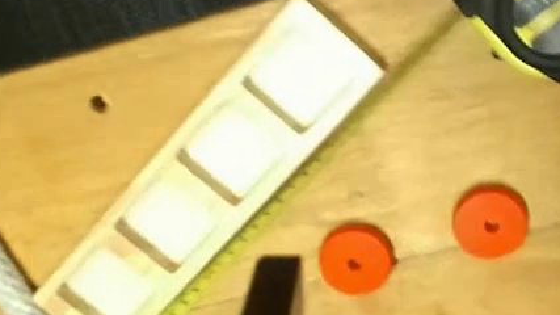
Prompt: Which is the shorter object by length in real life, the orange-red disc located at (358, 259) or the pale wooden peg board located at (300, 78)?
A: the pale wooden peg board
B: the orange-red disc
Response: B: the orange-red disc

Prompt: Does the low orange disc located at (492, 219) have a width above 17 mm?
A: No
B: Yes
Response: B: Yes

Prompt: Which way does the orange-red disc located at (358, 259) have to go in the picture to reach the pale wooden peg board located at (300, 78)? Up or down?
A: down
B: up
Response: B: up

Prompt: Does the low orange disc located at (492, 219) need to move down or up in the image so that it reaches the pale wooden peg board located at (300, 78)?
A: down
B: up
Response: B: up

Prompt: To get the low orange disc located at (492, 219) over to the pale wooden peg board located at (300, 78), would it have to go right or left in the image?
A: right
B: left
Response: B: left

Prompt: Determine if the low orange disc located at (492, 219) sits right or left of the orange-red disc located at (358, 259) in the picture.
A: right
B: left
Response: A: right

